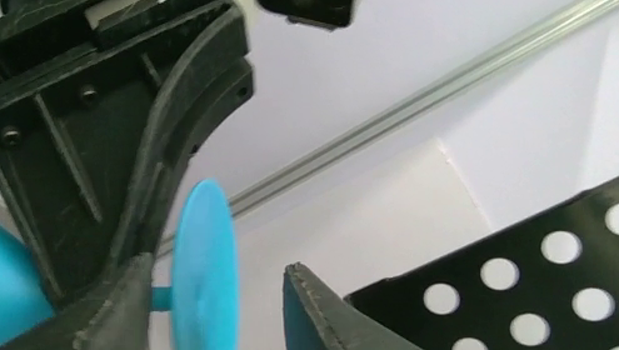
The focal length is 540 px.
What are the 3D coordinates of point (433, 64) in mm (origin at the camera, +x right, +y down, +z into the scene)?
(191, -174, 912)

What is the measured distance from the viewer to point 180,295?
141mm

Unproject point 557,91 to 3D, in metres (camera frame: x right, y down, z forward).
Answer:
(0.368, -0.123, 0.890)

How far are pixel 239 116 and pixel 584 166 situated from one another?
50.3 cm

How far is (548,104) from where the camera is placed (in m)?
0.89

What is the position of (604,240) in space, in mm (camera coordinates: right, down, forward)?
(194, 45, 390)

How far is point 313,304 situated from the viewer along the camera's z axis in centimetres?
11.1

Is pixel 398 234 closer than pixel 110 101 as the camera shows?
No

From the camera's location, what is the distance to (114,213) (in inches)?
6.68

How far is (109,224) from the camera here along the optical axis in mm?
168

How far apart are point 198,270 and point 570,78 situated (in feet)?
2.84

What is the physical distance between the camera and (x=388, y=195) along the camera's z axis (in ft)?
2.98

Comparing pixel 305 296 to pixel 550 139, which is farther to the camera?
pixel 550 139

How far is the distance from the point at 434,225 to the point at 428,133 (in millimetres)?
171

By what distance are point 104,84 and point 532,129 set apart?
2.645ft

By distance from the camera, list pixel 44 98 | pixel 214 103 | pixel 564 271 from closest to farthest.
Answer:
1. pixel 44 98
2. pixel 214 103
3. pixel 564 271

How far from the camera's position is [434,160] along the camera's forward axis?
904 millimetres

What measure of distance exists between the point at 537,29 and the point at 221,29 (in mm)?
841

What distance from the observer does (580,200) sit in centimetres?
39.2

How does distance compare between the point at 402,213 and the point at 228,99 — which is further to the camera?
the point at 402,213

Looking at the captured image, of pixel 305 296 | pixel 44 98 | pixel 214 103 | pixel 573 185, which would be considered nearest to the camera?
pixel 305 296

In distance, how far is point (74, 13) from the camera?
0.17 metres

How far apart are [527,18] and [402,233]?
38.1cm
